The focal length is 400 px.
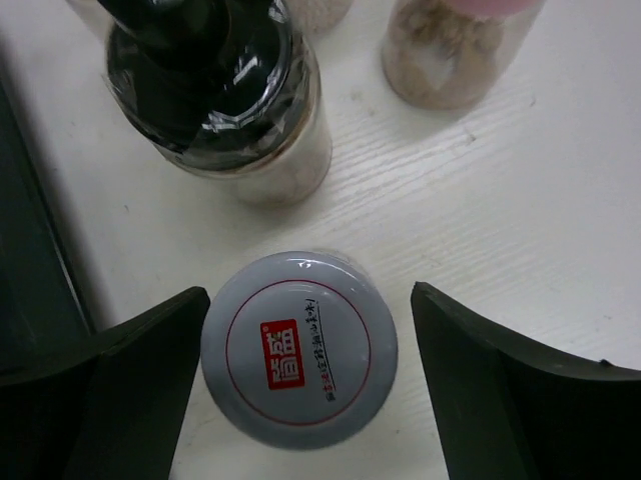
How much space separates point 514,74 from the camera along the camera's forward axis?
0.701 ft

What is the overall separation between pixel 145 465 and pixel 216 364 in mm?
30

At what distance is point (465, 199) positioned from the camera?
0.699 feet

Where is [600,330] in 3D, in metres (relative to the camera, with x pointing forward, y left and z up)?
(0.206, -0.147, -0.046)

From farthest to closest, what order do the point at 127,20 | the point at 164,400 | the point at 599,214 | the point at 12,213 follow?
the point at 12,213 > the point at 599,214 > the point at 164,400 > the point at 127,20

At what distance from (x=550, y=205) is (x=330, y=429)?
17.2 centimetres

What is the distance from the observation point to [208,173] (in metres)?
0.13

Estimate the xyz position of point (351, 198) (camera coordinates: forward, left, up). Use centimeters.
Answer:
(21.7, -1.6, 2.5)

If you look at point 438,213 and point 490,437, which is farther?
point 438,213

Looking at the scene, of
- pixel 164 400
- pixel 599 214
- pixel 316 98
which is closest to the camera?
pixel 164 400

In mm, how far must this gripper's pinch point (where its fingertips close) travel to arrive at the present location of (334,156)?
98

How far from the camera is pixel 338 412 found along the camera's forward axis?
0.11 metres

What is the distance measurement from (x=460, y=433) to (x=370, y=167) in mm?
148

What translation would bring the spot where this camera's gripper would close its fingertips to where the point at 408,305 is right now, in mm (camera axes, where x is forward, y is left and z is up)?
(64, -51, -14)

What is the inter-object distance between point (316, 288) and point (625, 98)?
0.692 ft

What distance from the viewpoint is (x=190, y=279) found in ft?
0.73

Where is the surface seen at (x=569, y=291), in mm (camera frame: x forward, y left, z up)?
(208, -132, -26)

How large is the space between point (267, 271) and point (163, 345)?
0.116 feet

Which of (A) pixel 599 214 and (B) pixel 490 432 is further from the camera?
(A) pixel 599 214

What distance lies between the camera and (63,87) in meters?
0.23

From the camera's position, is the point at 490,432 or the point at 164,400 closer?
the point at 490,432

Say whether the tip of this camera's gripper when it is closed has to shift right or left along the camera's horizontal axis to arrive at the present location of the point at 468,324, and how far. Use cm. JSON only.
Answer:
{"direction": "right", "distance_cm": 4.2}

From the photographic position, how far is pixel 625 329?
0.20 m

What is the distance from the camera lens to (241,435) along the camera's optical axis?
0.713 ft

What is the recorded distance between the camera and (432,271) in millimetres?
213

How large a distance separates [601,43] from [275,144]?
0.20m

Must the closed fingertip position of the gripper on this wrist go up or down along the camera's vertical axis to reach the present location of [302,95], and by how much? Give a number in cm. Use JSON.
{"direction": "up", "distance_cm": 6.3}
